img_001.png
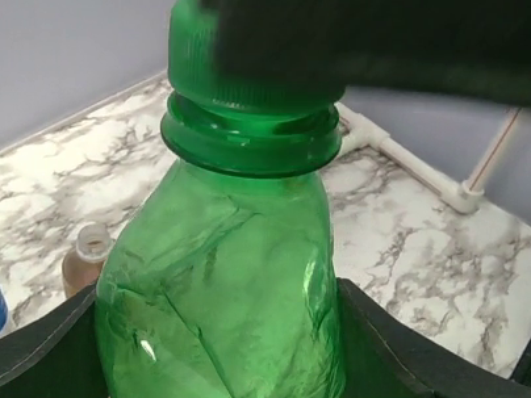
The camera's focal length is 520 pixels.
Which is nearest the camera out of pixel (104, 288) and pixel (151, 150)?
Pixel (104, 288)
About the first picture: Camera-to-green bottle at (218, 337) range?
About 9.7 cm
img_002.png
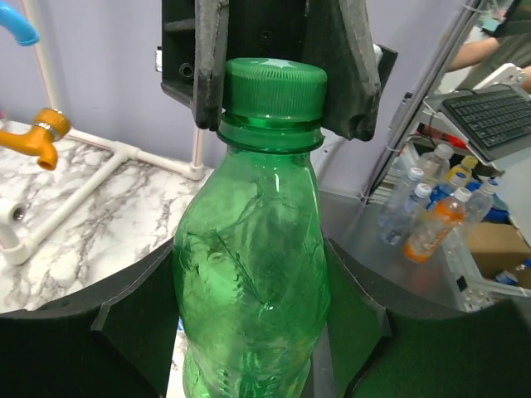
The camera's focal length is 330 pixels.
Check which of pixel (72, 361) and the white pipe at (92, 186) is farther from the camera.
The white pipe at (92, 186)
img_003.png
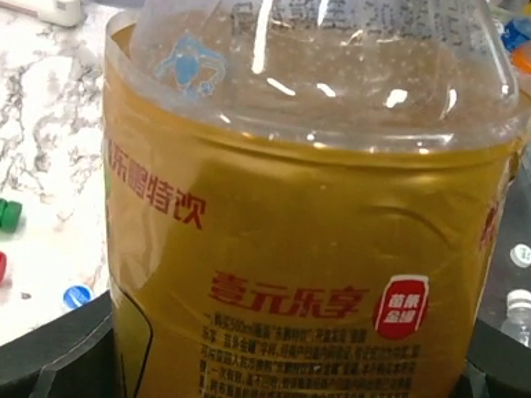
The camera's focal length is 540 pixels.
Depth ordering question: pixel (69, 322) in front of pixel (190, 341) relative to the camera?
No
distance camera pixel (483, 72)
About 7.6 cm
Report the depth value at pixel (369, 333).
About 7.5 cm
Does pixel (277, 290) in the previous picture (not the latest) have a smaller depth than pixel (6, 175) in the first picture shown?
Yes
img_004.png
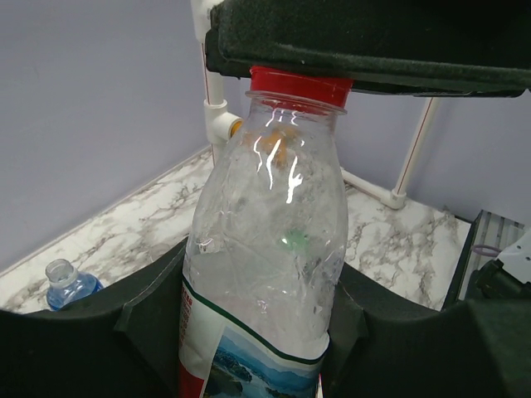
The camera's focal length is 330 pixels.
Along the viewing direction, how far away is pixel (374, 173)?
About 90.6 cm
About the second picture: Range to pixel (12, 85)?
About 83.3 cm
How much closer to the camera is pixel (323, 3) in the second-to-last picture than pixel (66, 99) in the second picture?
77.9 cm
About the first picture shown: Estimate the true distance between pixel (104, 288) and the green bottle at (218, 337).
About 3.3 cm
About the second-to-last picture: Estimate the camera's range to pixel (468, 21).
About 7.9 cm
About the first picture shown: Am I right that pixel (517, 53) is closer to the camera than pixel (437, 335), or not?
Yes
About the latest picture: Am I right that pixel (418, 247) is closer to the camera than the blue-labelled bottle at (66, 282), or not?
No
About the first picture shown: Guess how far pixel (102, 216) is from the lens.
About 68.4 cm
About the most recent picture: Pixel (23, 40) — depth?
About 51.1 cm
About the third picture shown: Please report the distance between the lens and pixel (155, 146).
About 7.3 cm
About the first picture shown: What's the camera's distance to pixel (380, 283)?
About 68.1 cm
